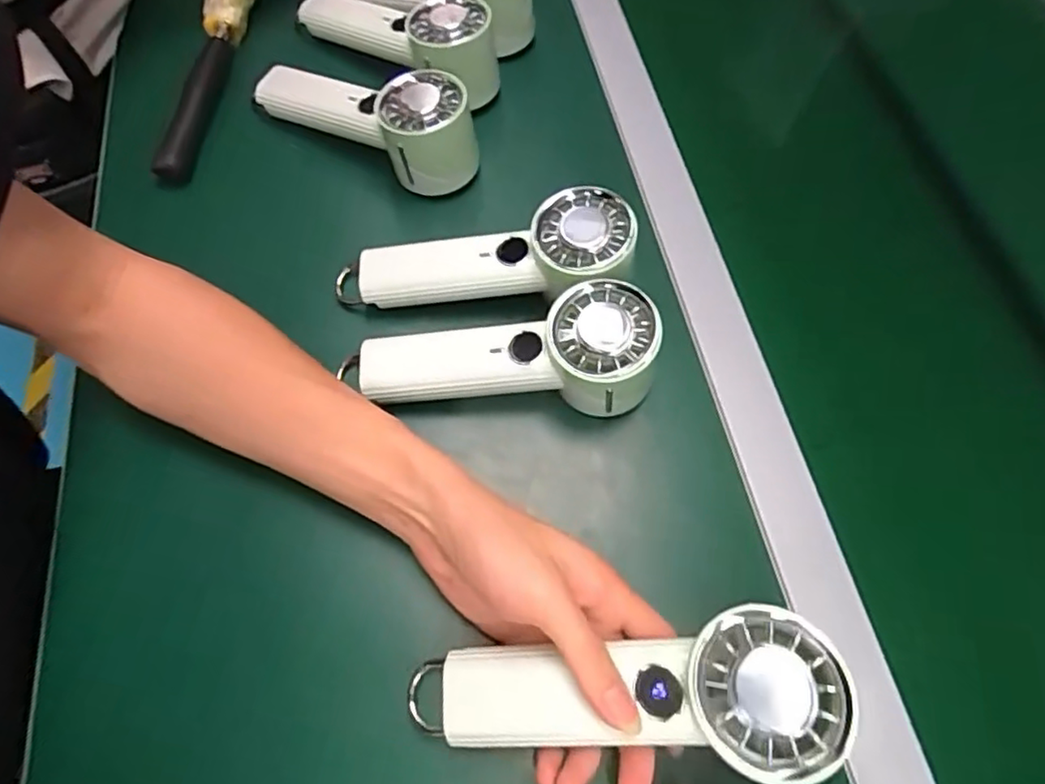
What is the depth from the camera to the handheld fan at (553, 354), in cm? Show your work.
Edge pixels: (343, 364), (652, 382)
Physical span parallel to the image plane ≈ 18.8 cm
Apparent span = √((652 − 343)² + (382 − 364)²) = 310 px
Focal length ≈ 630 px
Distance = focal length × physical span / apparent span = 630 × 18.8 / 310 = 38.2 cm
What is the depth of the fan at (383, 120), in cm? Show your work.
Edge pixels: (255, 103), (470, 111)
Physical span parallel to the image plane ≈ 15.9 cm
Apparent span = √((470 − 255)² + (111 − 103)²) = 215 px
Distance = focal length × physical span / apparent span = 630 × 15.9 / 215 = 46.6 cm
